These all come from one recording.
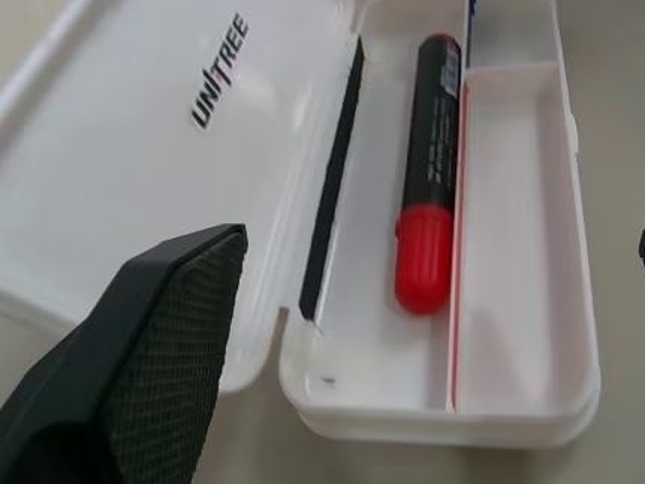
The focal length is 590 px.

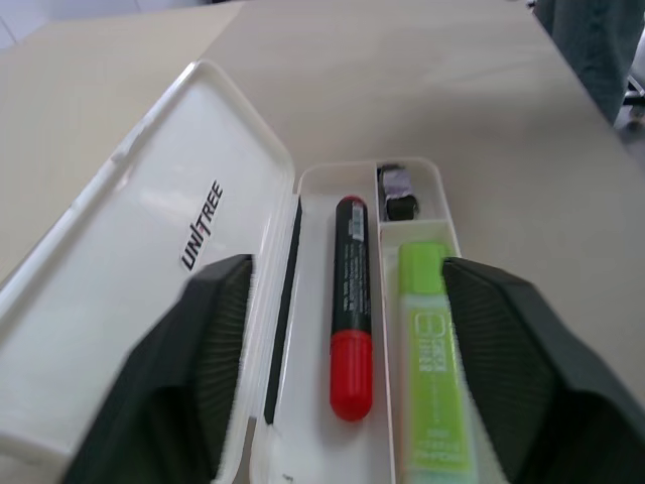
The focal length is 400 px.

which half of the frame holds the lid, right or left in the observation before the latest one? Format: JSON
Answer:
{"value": "left"}
